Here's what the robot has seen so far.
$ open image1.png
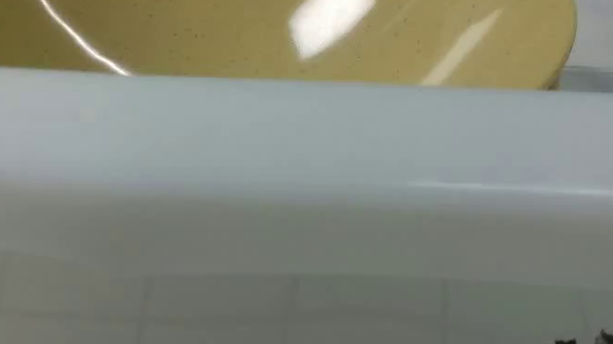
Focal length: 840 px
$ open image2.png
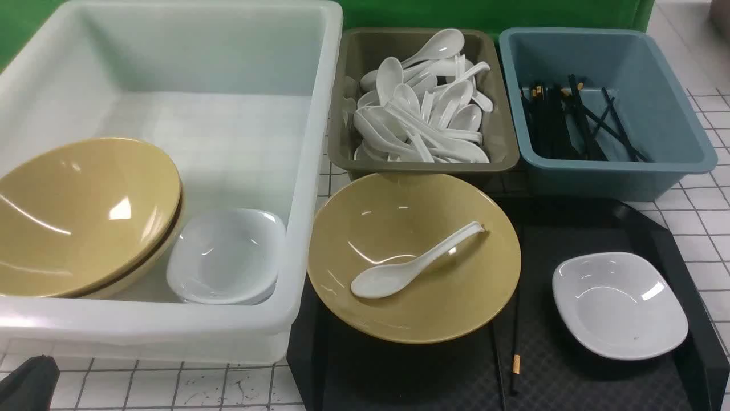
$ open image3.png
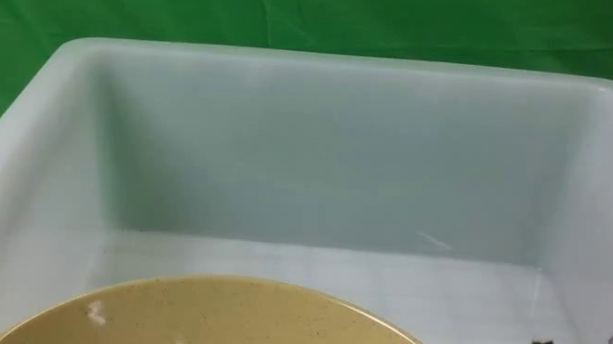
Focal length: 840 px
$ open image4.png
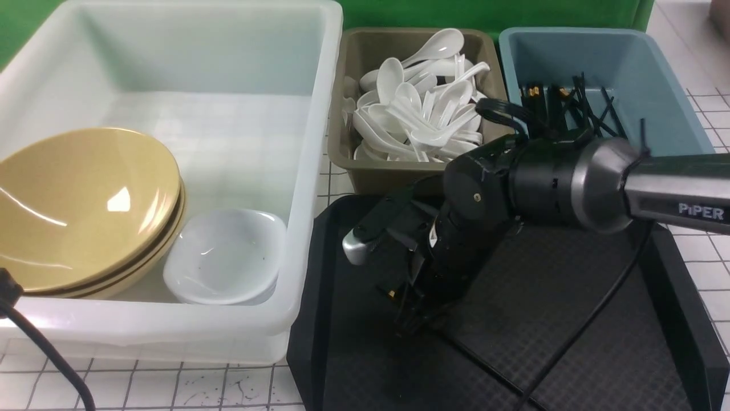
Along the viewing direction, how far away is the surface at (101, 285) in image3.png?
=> 583 mm
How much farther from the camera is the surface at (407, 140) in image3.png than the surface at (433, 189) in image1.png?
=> 505 mm
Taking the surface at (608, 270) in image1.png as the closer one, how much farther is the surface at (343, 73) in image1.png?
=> 205 mm
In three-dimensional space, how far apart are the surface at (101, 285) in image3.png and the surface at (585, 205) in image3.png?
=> 345 mm
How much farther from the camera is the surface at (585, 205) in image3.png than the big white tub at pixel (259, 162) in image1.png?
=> 485 mm
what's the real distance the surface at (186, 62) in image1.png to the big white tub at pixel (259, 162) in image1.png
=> 225 mm
